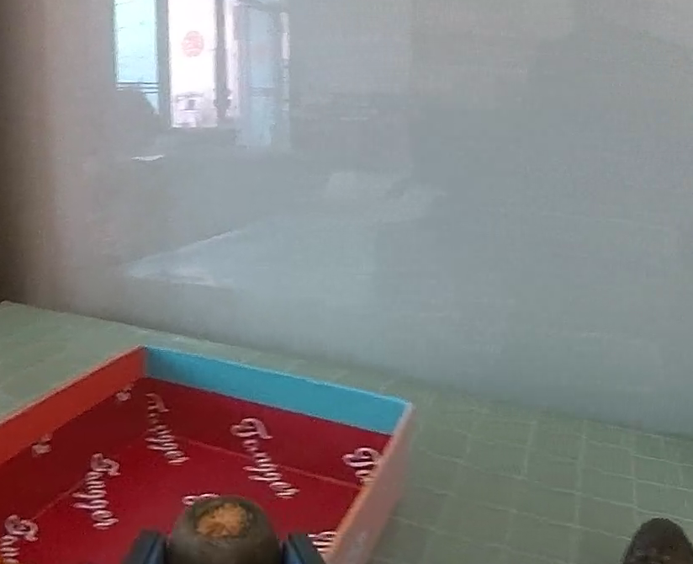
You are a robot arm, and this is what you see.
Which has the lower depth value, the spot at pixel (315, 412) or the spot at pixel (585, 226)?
spot at pixel (315, 412)
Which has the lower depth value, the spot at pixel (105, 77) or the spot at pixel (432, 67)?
spot at pixel (432, 67)
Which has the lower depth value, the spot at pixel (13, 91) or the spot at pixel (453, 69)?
spot at pixel (453, 69)
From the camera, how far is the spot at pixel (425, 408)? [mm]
451
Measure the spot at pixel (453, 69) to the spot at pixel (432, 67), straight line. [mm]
17
